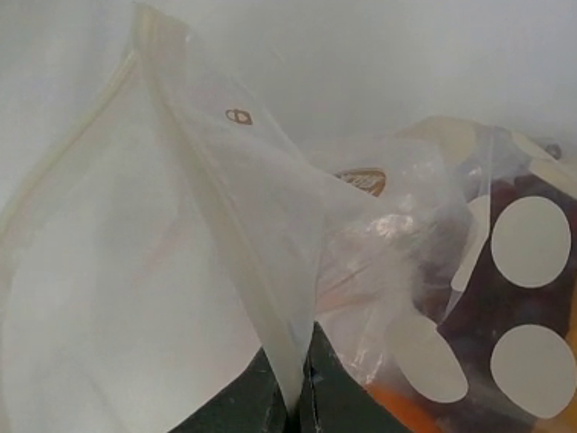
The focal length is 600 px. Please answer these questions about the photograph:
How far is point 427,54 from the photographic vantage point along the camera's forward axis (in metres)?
0.311

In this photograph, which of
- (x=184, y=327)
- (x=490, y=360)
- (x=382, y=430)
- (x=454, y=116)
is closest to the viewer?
(x=382, y=430)

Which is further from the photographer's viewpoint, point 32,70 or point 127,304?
point 32,70

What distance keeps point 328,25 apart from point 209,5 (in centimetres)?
7.2

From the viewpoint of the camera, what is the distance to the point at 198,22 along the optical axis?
0.350 meters

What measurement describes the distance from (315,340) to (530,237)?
0.155 meters

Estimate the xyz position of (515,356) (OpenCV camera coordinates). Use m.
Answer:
(0.092, 0.057, 0.236)

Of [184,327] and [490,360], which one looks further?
[184,327]

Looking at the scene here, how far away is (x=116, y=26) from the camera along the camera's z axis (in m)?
0.364

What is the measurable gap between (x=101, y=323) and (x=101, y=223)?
5.8 centimetres

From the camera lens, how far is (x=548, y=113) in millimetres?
291

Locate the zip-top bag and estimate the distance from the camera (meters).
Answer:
(130, 293), 0.339 meters

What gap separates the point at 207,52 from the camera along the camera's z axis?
34.4 centimetres

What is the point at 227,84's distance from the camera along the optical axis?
1.107 feet

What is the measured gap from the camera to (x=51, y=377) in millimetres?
349

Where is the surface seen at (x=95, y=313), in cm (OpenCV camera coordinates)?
(-11.1, 5.6, 34.5)

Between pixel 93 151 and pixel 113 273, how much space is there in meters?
0.073

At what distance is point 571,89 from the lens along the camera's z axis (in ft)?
0.951
